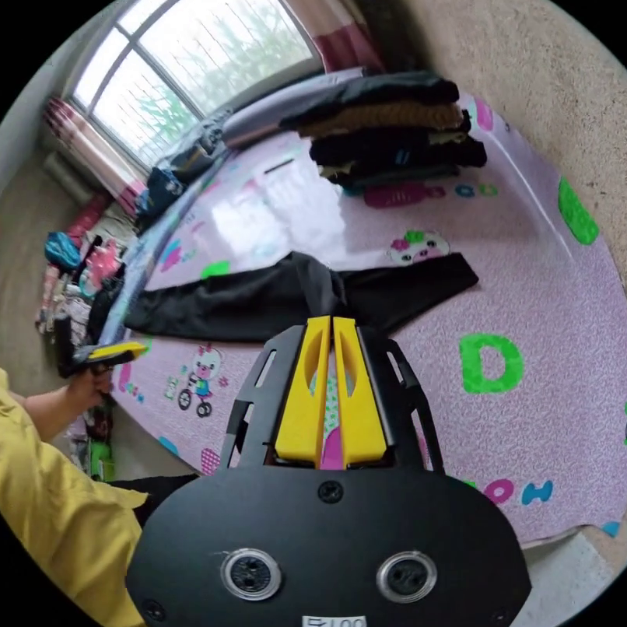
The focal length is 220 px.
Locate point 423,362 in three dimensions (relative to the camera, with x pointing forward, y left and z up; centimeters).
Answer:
(28.8, -15.9, -7.0)

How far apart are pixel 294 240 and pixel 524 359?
0.532m

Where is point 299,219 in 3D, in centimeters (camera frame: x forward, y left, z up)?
(56.8, 3.9, 25.4)

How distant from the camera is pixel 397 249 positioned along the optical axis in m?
0.399

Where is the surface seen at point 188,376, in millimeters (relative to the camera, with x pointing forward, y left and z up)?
(466, 300, -145)

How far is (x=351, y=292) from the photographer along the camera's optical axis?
1.265ft

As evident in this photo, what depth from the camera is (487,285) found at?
11.58 inches

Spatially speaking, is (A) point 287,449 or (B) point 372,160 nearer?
(A) point 287,449

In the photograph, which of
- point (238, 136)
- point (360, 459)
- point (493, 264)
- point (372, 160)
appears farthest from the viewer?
point (238, 136)

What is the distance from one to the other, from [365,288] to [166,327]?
60.1 cm

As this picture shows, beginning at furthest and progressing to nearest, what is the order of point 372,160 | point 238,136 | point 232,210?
point 238,136 > point 232,210 > point 372,160

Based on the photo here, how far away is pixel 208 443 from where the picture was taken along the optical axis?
14.07 inches

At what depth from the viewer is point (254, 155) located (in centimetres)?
108.3

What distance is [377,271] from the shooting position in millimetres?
382

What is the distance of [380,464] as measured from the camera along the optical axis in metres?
0.056

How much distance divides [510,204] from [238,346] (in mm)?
681

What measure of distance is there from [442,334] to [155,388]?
2.308ft

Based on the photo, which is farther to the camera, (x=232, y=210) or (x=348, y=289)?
(x=232, y=210)

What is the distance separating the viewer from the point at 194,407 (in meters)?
0.416

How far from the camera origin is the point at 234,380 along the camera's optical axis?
0.405m

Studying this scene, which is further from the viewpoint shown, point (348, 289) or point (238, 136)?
point (238, 136)

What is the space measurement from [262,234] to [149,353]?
529 millimetres

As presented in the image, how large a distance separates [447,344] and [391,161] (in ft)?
1.293
